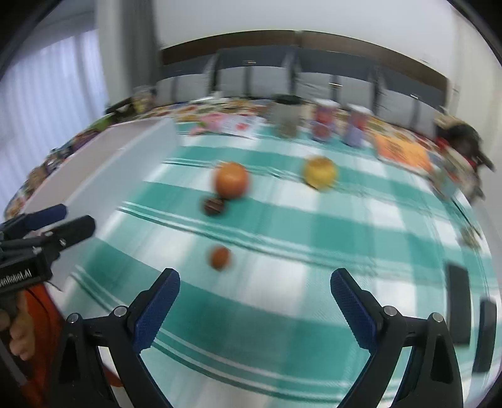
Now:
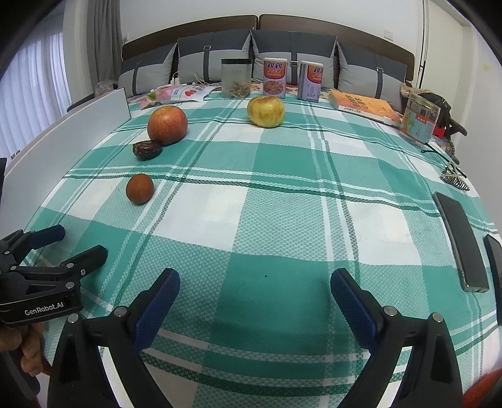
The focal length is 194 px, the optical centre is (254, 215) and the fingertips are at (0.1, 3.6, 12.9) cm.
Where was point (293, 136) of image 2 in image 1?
[340, 202]
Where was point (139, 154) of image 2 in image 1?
[208, 211]
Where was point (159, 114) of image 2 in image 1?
[225, 172]
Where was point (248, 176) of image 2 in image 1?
[306, 251]
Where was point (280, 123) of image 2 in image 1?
[330, 184]
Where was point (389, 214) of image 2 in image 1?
[403, 290]
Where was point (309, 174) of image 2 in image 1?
[351, 249]
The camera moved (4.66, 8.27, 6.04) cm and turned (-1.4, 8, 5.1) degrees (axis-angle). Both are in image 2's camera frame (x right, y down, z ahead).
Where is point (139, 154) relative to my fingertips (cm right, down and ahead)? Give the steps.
Same point in image 1: (208, 211)
Lens distortion: too large to triangulate
Estimated depth ~ 22.9 cm
Right of the camera ~ -16.2 cm
Down from the camera ~ -8.7 cm
Offset = (right, down, depth) - fingertips = (-16.2, -8.7, 22.9) - (0.1, 3.6, 12.9) = (-16.3, -12.3, 10.0) cm
Between the fingers? no
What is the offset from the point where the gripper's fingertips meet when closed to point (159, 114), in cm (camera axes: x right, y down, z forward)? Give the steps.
Same point in image 1: (225, 172)
Lens distortion: too large to triangulate
Estimated depth ~ 24.1 cm
Right of the camera ~ -14.4 cm
Down from the camera ~ -15.5 cm
Offset = (right, down, depth) - fingertips = (-14.4, -15.5, 24.1) - (0.1, 3.6, 12.9) = (-14.5, -19.1, 11.2) cm
Between the fingers? no
